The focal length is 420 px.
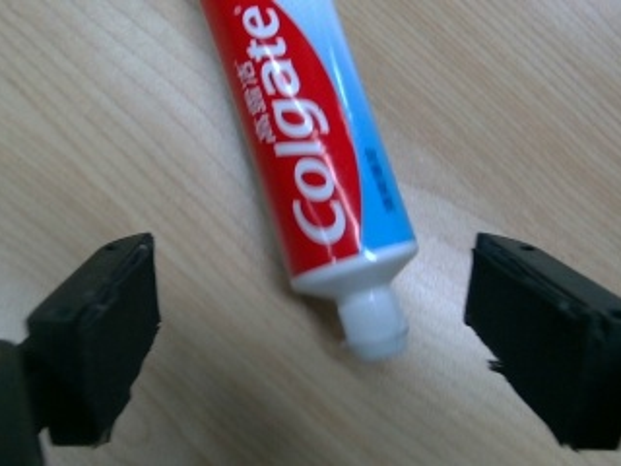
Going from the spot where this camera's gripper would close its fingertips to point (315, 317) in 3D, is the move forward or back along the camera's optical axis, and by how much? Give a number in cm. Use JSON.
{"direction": "forward", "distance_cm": 2.8}

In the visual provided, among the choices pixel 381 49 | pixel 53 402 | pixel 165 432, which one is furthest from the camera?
pixel 381 49

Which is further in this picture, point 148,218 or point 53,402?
point 148,218

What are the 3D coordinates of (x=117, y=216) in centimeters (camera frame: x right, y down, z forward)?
(-6.6, -0.6, 13.8)

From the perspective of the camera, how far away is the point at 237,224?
142mm

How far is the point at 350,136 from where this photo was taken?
0.114 m

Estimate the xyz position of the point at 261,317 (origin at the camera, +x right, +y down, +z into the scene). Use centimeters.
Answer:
(-1.7, 2.8, 13.9)

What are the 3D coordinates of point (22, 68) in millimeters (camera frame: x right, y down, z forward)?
(-102, -58, 141)

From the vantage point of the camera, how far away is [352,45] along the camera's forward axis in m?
0.154

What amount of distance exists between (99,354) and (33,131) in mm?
112

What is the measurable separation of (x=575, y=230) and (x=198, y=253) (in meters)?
0.130

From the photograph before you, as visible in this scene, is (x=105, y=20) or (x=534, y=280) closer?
(x=534, y=280)

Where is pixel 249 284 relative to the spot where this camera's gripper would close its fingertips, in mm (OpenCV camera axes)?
(-20, 11, 27)

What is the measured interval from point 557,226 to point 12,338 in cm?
18.9

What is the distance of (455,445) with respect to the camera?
14.1 centimetres

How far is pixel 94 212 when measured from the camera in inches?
5.41

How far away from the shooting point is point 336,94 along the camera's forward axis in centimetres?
11.6

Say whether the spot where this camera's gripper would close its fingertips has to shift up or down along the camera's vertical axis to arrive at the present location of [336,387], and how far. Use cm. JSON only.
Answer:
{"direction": "down", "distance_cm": 4.4}

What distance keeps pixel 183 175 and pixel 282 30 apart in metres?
0.057

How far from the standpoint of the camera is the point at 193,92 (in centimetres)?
14.6

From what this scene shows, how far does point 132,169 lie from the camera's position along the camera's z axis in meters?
0.141

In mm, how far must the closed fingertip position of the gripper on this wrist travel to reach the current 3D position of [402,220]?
27

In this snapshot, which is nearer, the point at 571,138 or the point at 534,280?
the point at 534,280

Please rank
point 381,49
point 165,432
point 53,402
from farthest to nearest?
point 381,49, point 165,432, point 53,402

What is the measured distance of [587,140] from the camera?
159mm

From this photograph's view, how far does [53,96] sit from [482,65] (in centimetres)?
15.4

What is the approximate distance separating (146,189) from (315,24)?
7.5 cm
